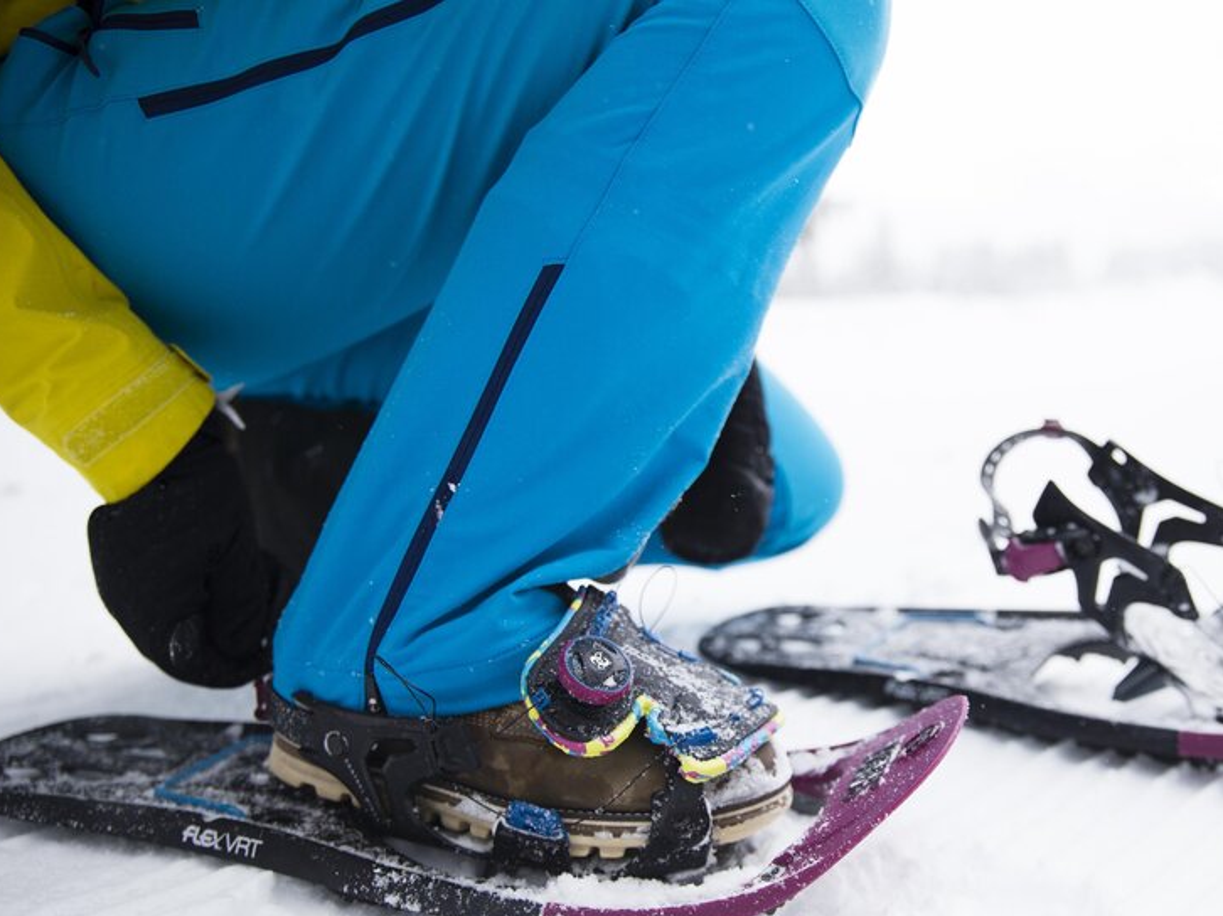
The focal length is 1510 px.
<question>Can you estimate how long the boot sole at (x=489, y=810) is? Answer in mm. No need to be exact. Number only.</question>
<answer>276</answer>
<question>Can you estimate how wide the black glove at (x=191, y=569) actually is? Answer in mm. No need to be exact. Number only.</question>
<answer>101</answer>
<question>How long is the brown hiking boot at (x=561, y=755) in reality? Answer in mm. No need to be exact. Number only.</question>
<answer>278</answer>
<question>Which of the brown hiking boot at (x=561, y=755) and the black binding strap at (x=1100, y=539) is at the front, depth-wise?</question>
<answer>brown hiking boot</answer>
